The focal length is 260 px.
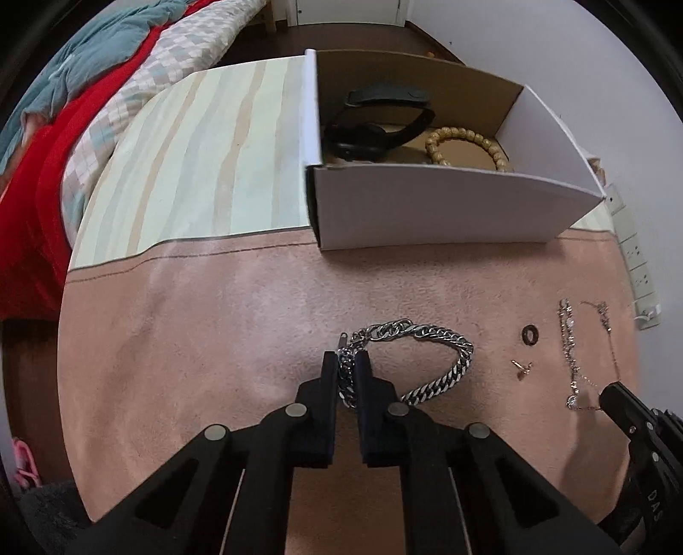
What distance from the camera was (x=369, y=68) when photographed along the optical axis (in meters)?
0.132

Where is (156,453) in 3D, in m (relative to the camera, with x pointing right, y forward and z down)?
(-0.118, 0.108, 0.102)

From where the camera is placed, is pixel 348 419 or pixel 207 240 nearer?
pixel 348 419

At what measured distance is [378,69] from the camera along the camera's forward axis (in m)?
0.133

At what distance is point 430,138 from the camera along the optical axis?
0.176 m

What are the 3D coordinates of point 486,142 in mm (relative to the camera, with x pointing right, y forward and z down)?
(126, 179, -130)

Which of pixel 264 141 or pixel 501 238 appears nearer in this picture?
pixel 501 238

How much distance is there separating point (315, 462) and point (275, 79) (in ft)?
1.044

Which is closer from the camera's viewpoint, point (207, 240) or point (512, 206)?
point (512, 206)

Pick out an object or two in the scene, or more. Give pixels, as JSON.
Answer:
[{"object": "chain bracelet", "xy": [421, 361]}]

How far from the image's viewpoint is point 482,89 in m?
0.142

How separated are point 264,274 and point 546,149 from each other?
0.226 m

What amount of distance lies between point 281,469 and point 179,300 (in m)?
0.125

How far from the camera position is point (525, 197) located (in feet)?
0.338

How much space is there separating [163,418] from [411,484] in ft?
0.475

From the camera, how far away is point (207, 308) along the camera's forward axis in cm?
13.7

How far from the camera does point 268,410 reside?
4.85 inches

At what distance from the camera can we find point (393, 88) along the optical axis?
0.128m
